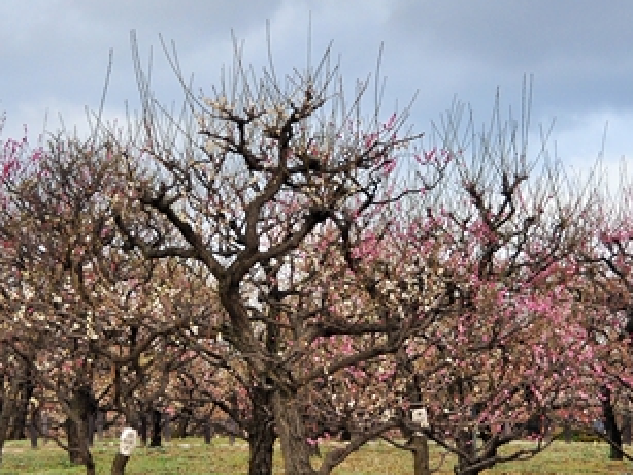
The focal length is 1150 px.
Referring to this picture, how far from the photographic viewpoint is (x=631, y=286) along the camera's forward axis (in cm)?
2799

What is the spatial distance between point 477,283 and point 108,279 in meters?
6.03

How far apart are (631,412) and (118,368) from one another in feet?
80.6

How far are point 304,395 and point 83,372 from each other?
13.7 ft

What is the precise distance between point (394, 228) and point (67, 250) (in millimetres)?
7161

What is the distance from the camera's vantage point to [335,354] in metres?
22.3

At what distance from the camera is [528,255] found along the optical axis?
76.4 ft

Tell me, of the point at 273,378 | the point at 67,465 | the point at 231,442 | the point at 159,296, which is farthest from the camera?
the point at 231,442

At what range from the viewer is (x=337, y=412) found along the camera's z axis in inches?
730

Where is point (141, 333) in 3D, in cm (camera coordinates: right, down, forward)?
(-321, 175, 2082)

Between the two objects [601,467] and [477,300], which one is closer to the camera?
[477,300]

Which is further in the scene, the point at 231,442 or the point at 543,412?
the point at 231,442

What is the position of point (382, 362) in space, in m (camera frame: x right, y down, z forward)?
(1.30, 2.48, 22.80)

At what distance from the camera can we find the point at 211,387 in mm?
36389

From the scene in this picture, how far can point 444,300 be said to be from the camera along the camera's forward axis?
1457 centimetres

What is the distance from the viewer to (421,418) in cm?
1684

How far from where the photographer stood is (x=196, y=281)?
21647 mm

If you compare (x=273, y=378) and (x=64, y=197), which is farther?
(x=64, y=197)

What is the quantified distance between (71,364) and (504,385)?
8.20 metres

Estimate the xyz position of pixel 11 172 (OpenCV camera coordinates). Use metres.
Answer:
(-6.23, -1.33, 23.18)

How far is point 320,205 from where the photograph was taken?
13424 mm

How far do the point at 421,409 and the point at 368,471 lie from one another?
44.1 ft

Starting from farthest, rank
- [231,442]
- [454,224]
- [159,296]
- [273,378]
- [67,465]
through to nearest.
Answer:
[231,442]
[67,465]
[454,224]
[159,296]
[273,378]
